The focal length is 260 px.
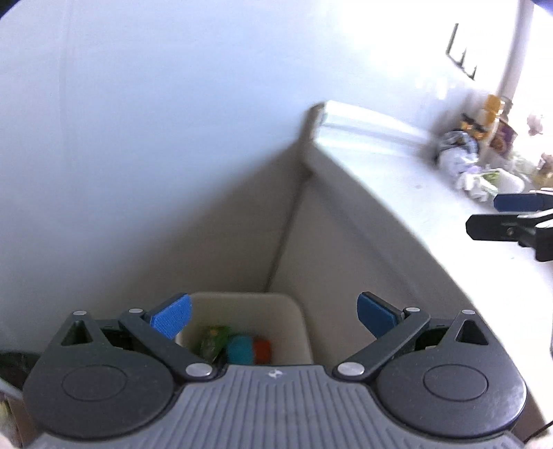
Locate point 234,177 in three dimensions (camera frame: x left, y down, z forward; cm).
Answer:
(5.3, -7.9, 33.3)

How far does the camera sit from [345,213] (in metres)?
0.311

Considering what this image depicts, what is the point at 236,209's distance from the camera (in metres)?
0.375

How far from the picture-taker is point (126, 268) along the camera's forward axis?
1.186 feet

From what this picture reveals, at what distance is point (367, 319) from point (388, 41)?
1.198ft

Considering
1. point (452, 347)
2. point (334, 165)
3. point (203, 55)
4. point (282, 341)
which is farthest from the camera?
point (282, 341)

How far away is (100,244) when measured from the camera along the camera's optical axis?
0.309m

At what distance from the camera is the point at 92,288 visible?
354 millimetres

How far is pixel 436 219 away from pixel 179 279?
409mm

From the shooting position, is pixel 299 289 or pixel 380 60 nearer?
pixel 380 60

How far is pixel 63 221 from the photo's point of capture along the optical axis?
25.7 centimetres

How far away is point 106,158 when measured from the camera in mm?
239

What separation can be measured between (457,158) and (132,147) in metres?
0.531

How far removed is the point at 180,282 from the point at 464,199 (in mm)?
524

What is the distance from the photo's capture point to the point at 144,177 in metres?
0.279

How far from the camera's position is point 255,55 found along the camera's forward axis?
0.228 m

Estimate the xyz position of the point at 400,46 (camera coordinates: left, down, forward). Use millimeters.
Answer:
(-187, -282, 264)

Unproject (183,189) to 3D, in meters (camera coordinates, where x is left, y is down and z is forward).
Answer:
(0.118, -0.062, 0.314)

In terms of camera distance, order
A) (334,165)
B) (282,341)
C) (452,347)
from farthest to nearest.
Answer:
(282,341), (334,165), (452,347)

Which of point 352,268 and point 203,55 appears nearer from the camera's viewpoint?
point 203,55

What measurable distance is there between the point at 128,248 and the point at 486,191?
2.017ft

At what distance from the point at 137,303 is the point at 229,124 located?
0.363 m

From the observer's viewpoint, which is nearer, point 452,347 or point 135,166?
point 452,347
